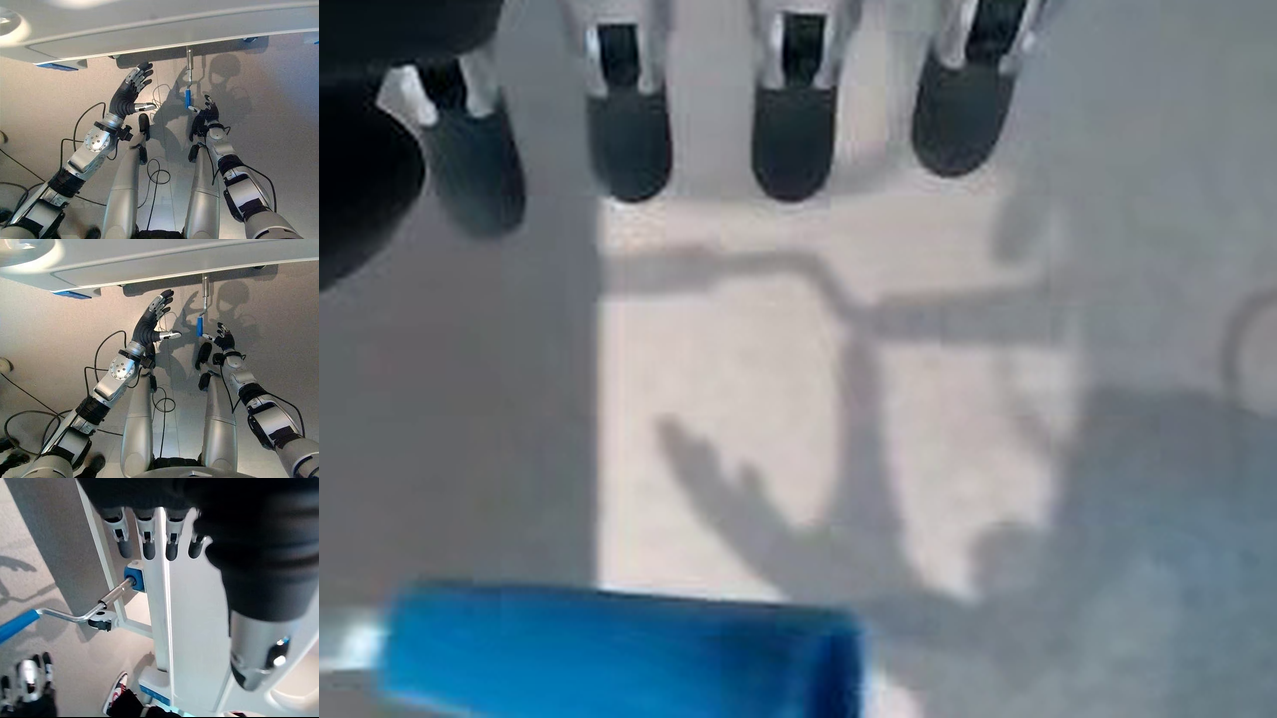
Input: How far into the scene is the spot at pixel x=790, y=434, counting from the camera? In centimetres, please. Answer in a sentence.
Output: The z-distance from the camera to the spot at pixel x=790, y=434 is 49.4 centimeters.
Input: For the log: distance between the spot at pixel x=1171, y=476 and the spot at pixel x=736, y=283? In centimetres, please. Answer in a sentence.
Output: distance from the spot at pixel x=1171, y=476 to the spot at pixel x=736, y=283 is roughly 20.2 centimeters
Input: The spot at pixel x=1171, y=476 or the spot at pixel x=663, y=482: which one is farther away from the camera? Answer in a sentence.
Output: Given the spot at pixel x=1171, y=476 and the spot at pixel x=663, y=482, the farther one from the lens is the spot at pixel x=663, y=482.
